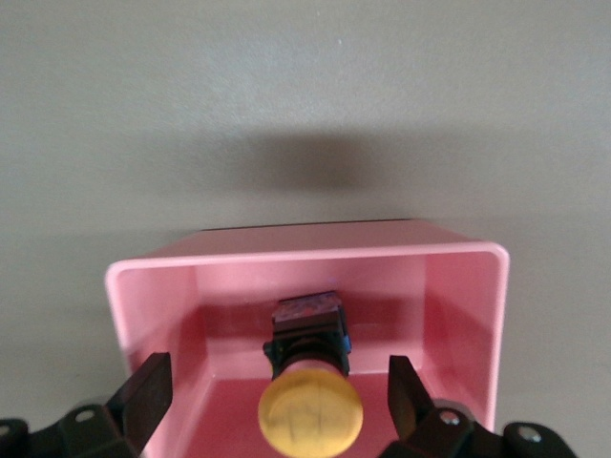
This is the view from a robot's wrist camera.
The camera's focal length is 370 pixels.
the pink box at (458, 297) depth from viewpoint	171 millimetres
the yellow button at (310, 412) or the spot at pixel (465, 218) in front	The yellow button at (310, 412)
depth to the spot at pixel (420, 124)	191 millimetres
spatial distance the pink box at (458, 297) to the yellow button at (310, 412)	86 millimetres
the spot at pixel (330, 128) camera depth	191 millimetres
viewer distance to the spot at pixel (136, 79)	186 millimetres
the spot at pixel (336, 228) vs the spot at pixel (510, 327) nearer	The spot at pixel (336, 228)
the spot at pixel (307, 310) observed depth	188 millimetres
